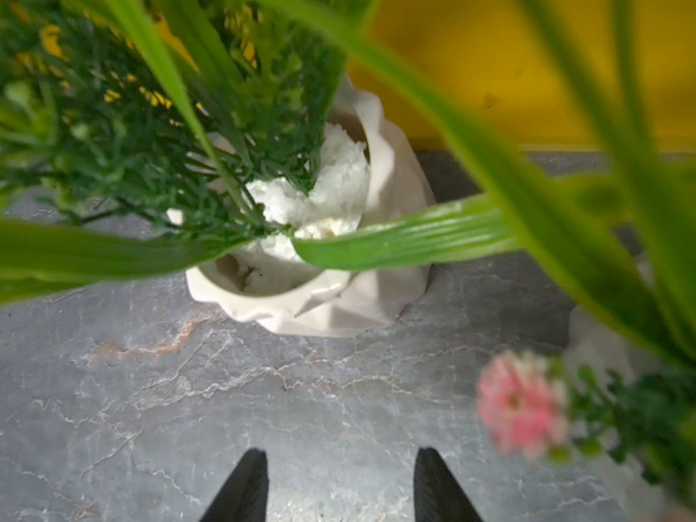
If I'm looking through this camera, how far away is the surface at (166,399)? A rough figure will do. 22cm
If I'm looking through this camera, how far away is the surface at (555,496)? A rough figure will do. 15cm
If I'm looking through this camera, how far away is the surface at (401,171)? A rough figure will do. 12cm
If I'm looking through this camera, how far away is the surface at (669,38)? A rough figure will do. 15cm
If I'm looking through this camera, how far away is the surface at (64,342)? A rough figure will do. 26cm
